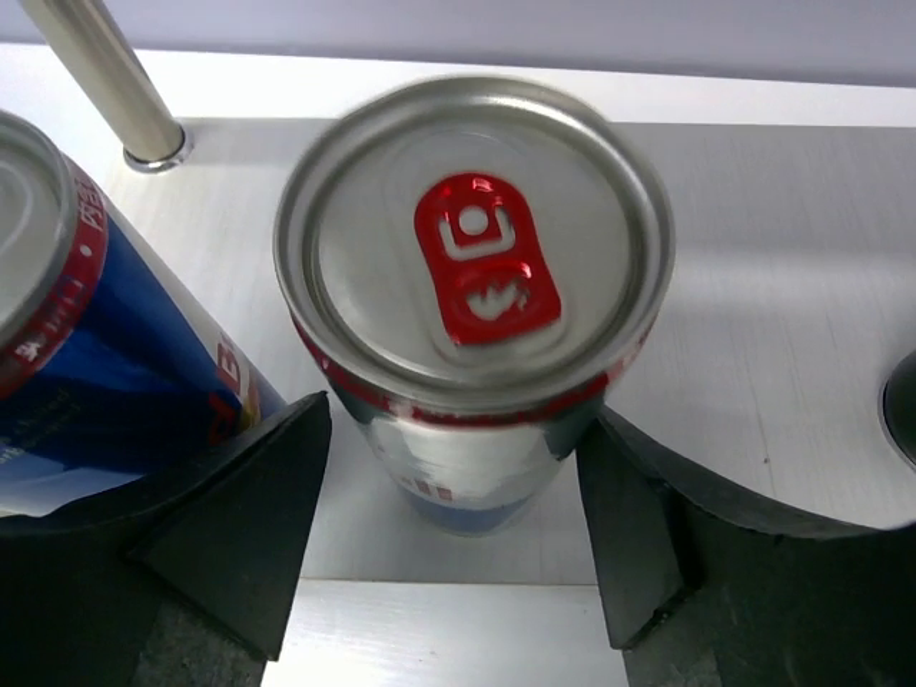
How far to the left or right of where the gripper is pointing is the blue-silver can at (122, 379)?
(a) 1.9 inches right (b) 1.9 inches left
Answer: (b)
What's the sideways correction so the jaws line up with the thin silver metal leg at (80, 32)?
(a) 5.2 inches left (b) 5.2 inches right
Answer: (a)
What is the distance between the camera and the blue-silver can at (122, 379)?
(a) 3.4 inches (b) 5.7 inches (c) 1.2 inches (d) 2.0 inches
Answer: (a)
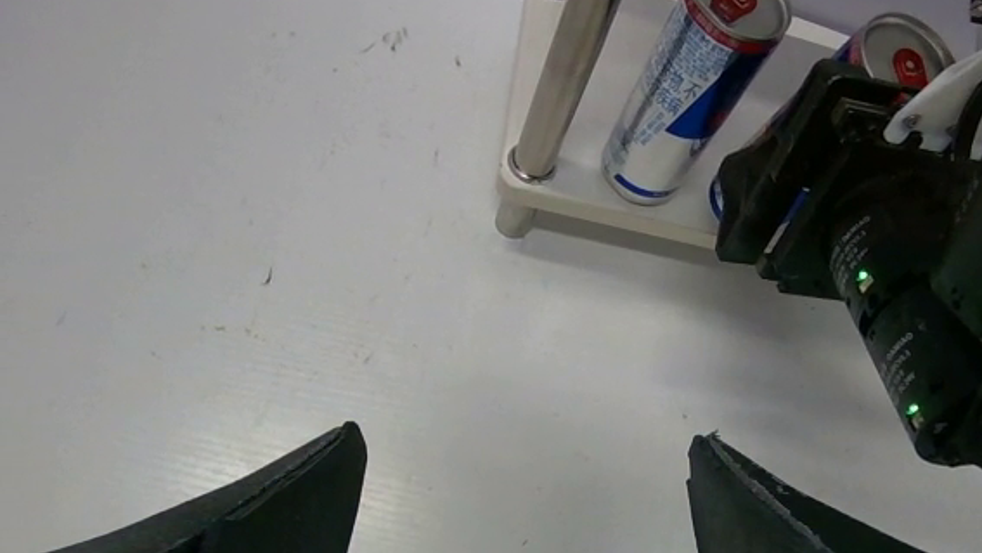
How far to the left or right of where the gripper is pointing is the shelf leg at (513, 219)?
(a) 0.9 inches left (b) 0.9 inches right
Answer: (a)
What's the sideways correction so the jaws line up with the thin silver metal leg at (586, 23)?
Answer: 0.7 inches right
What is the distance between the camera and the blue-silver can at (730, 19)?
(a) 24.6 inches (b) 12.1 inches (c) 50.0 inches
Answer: (b)
